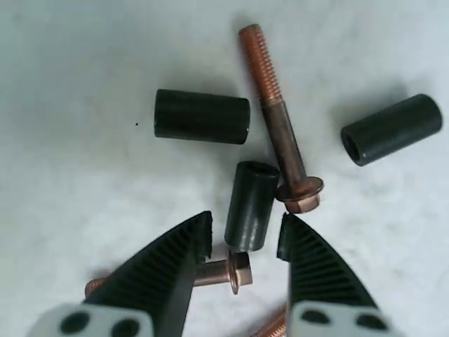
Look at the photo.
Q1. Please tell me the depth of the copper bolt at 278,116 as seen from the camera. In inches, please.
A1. 4.9 in

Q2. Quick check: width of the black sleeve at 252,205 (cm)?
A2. 1.7 cm

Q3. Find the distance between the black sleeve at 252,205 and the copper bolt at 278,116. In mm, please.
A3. 37 mm

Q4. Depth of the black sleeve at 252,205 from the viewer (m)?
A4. 0.127 m

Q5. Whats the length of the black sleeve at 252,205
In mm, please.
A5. 39 mm

